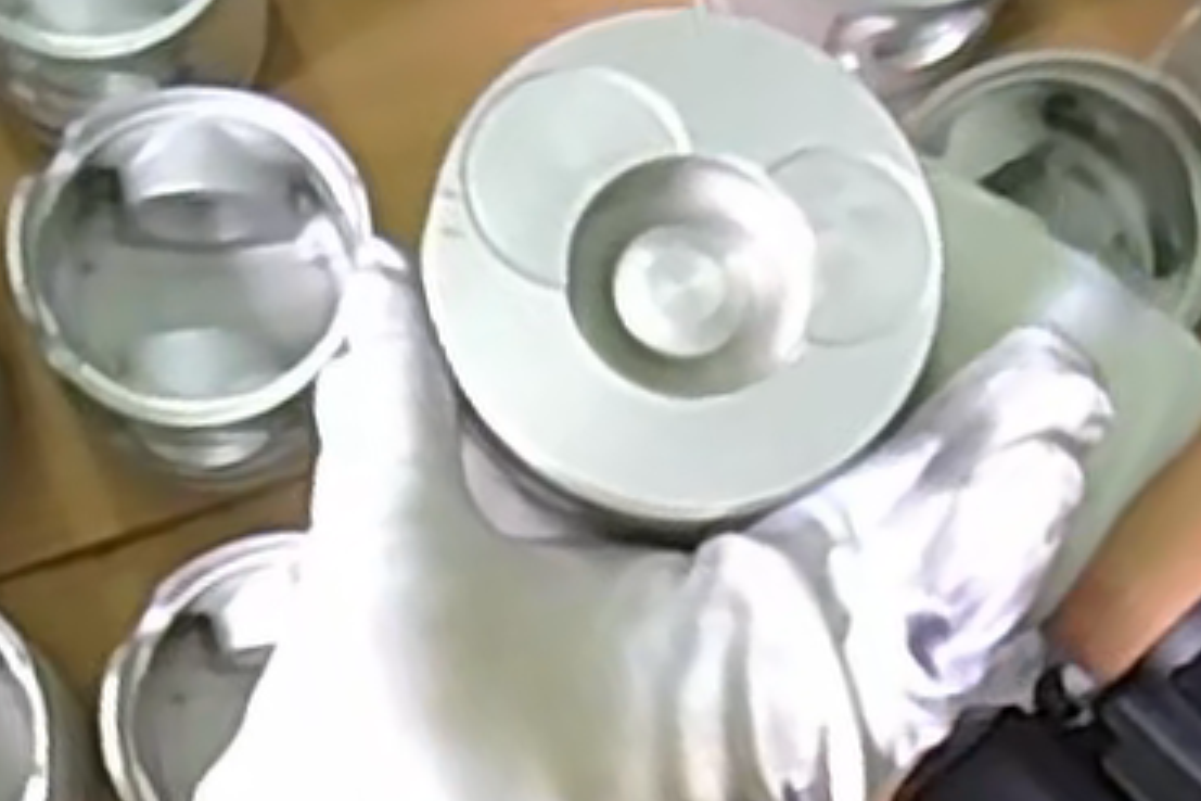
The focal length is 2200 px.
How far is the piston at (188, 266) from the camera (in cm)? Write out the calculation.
Edges: (188, 87), (188, 489)
True size ≈ 11.2 cm
Size in the image = 489 - 87 = 402 px
Distance = focal length * true size / size in the image = 2200 * 11.2 / 402 = 61.3 cm
